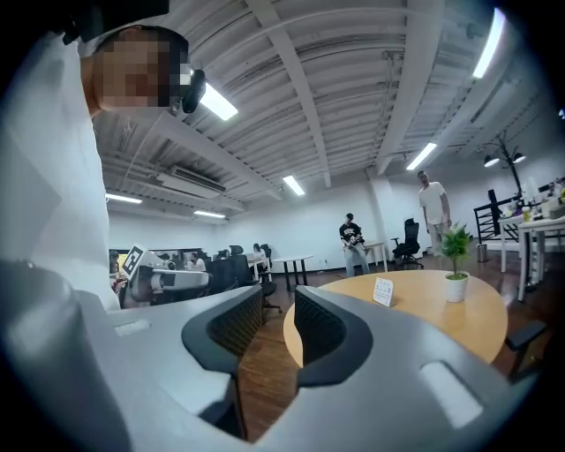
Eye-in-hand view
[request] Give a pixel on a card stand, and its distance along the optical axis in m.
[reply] column 382, row 290, 0.5 meters
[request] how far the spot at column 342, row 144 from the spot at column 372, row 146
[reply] roughly 0.9 meters
